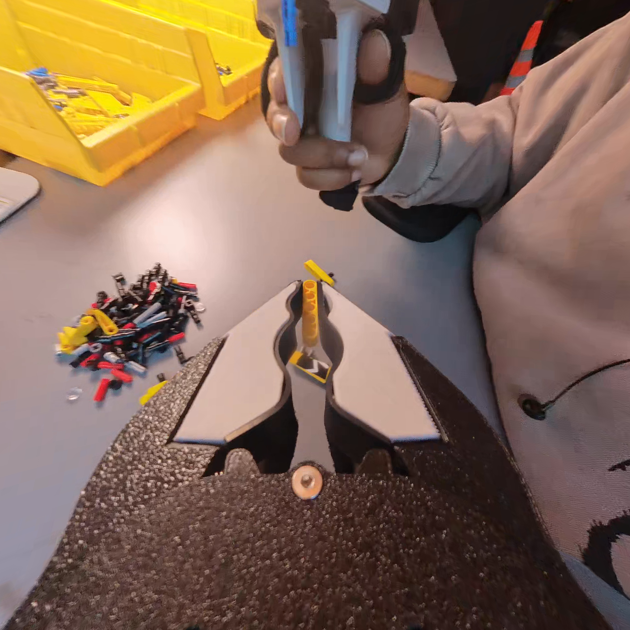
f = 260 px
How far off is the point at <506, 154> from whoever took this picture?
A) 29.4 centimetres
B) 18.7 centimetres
A)
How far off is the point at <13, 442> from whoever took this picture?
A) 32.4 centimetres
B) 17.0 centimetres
B)
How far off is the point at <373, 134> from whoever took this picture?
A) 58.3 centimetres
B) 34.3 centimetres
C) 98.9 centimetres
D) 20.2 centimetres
D)
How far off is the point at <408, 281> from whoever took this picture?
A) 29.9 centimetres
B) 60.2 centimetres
A)
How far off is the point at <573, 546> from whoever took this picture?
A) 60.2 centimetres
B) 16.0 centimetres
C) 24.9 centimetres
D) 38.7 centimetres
B)
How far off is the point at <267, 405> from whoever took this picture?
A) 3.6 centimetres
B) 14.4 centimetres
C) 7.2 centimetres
C)
